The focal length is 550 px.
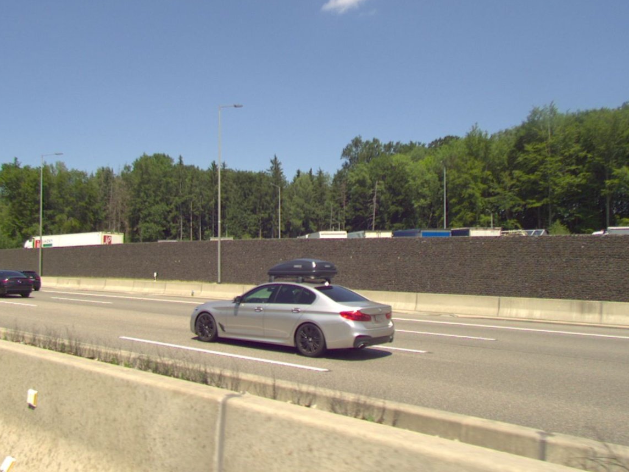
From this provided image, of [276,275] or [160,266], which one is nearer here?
[276,275]

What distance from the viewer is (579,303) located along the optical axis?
68.1 ft

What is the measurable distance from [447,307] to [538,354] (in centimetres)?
413

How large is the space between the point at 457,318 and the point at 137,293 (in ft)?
101

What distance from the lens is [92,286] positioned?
39.8 m

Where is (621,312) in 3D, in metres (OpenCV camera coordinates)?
(10.53, 2.57, 19.96)

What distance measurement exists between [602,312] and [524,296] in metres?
5.23

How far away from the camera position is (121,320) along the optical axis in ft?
58.4

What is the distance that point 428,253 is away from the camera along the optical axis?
92.8 ft

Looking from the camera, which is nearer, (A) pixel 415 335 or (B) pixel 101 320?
(A) pixel 415 335

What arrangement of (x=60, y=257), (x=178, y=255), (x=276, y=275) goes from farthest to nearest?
(x=60, y=257) → (x=178, y=255) → (x=276, y=275)

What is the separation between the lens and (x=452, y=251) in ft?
90.5

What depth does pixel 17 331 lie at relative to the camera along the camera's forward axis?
1354cm

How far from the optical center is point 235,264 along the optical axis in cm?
3625

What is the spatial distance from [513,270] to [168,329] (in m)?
16.9

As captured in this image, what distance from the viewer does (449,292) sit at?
90.6 feet

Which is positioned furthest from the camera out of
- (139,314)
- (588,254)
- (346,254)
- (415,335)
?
(346,254)

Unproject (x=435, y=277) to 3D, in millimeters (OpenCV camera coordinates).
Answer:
(5936, 2042, 28013)

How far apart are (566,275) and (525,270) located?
1.68 meters

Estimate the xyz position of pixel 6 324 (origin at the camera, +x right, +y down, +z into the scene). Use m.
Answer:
(-9.01, 2.52, 15.24)

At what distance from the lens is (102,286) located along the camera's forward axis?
3905cm

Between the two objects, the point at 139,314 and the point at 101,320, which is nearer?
the point at 101,320

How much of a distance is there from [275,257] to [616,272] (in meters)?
18.3
